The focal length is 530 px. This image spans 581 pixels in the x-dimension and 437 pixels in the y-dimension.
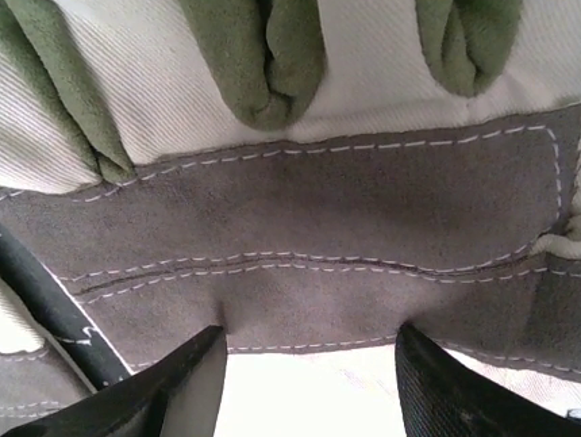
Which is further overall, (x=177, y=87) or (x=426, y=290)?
(x=426, y=290)

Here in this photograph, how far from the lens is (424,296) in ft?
0.42

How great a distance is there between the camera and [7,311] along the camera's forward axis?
155 millimetres

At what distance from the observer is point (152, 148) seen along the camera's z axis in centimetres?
10.8

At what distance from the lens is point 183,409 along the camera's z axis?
98 mm

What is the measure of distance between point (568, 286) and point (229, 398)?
11.4 centimetres

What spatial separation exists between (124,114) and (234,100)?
2.2 centimetres

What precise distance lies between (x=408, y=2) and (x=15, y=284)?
13.7cm

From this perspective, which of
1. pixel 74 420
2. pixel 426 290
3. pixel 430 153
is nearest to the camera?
pixel 74 420

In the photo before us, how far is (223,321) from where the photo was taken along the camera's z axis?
0.15 m

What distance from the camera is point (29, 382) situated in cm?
17.9

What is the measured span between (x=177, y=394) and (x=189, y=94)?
5.4 centimetres

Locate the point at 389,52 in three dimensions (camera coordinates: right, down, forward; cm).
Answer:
(1.6, -2.6, 8.5)

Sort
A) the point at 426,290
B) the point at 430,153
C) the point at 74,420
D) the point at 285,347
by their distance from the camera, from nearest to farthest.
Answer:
the point at 74,420, the point at 430,153, the point at 426,290, the point at 285,347

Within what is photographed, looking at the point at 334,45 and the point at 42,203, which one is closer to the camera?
the point at 334,45

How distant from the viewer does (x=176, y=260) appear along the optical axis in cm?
13.1

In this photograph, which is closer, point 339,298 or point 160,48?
point 160,48

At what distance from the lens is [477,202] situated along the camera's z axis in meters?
0.10

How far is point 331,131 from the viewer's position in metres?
0.10

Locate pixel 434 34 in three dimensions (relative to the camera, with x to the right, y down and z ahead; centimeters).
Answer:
(2.2, -2.8, 8.2)

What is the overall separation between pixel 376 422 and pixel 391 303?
63mm

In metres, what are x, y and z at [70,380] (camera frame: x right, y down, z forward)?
(-0.074, 0.055, 0.178)

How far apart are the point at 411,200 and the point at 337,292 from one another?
0.119 feet
